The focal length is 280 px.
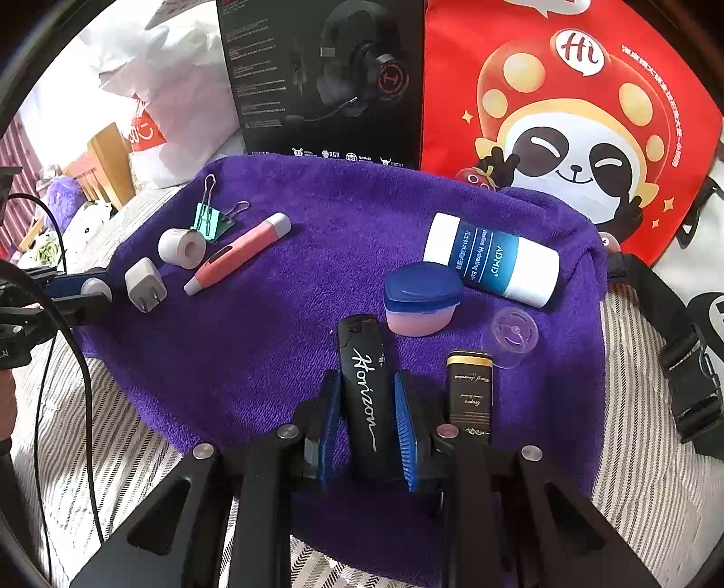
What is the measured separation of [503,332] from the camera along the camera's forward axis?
12.1 cm

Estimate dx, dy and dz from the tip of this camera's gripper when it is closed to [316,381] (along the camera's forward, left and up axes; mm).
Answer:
(0, 26, 1)

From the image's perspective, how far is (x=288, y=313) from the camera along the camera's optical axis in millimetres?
153

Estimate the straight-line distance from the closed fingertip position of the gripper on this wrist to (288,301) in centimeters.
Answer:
6.9

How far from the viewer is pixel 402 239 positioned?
0.180m

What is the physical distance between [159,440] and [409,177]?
0.231 metres

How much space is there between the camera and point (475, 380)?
0.115 metres

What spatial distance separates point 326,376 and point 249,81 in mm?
287

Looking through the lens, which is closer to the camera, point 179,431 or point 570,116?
point 179,431

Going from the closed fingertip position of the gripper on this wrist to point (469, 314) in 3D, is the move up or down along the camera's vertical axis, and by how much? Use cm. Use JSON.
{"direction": "up", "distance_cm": 3.3}

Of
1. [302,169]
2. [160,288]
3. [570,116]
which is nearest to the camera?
[570,116]

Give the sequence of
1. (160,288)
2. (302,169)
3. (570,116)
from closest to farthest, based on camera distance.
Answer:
(570,116) → (160,288) → (302,169)

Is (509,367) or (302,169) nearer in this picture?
(509,367)

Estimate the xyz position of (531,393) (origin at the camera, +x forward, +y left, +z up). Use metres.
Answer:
(0.116, -0.082, -0.043)

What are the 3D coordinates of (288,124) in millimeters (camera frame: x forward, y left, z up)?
(225, 79, 182)

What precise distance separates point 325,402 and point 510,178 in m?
0.183

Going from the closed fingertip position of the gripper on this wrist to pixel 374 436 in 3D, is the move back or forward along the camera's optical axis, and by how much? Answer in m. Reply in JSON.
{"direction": "back", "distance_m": 0.025}

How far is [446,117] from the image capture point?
0.156m

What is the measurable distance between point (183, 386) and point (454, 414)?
0.143 metres

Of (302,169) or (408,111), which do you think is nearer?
(408,111)

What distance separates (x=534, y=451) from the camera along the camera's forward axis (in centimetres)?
6.3

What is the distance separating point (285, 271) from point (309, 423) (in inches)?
4.42

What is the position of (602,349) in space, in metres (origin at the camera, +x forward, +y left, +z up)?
(0.095, -0.110, -0.020)

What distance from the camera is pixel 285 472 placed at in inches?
2.50

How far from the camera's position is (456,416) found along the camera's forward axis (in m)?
0.107

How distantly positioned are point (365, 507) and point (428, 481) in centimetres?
5.0

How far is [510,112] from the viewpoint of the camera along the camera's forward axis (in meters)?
0.129
